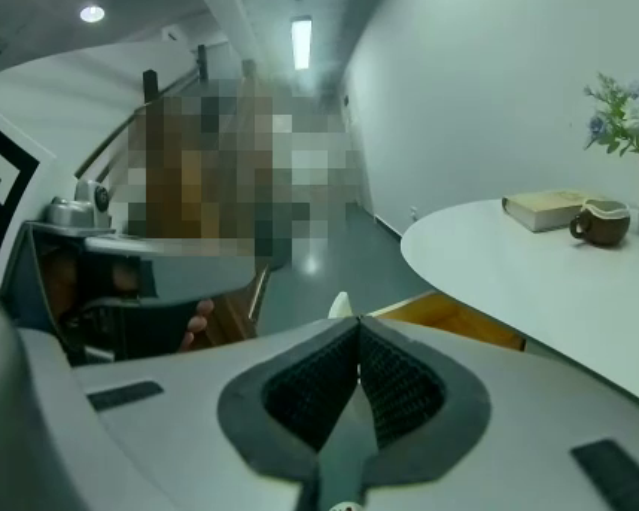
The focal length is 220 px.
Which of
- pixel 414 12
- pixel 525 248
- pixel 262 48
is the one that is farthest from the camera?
pixel 262 48

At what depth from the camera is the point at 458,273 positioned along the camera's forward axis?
0.324 m

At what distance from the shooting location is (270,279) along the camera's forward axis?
2.091 metres

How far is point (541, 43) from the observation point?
27.3cm

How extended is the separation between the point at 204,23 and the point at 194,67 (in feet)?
3.043

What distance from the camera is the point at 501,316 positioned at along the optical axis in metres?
0.221

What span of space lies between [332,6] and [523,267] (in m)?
2.702

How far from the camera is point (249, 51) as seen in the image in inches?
72.95

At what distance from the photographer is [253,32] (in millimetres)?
1642

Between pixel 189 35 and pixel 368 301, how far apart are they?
5.375 meters

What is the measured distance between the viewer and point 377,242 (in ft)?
7.560

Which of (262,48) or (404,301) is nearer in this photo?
(404,301)

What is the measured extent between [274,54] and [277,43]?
0.233m

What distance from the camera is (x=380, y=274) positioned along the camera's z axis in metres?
1.750

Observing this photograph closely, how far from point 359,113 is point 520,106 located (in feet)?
7.192

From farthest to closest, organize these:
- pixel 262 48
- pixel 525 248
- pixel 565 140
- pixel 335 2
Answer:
pixel 262 48 → pixel 335 2 → pixel 565 140 → pixel 525 248

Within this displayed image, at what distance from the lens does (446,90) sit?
2.618 ft

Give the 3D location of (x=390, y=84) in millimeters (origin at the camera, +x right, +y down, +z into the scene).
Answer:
(504, -1279, 1324)

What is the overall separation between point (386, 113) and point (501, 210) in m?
1.542

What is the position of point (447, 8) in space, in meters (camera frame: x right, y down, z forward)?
(0.529, -1.083, 0.520)

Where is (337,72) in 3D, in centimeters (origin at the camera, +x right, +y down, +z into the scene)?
(16.7, -265.0, 262.3)

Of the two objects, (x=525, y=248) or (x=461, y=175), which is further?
(x=461, y=175)

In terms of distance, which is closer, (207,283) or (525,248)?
(207,283)
